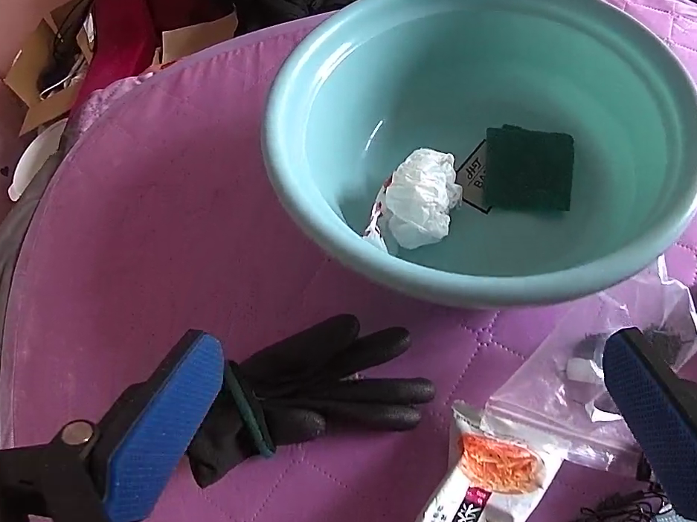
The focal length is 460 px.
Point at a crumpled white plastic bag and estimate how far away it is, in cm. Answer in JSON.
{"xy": [421, 198], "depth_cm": 27.2}
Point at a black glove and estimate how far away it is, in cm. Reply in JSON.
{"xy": [312, 383], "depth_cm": 23.5}
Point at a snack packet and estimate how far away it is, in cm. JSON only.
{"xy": [477, 494], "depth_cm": 19.8}
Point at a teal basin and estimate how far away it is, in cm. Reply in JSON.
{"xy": [677, 103], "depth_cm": 24.9}
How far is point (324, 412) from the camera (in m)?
0.225
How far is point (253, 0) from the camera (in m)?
0.848
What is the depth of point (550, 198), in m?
0.309
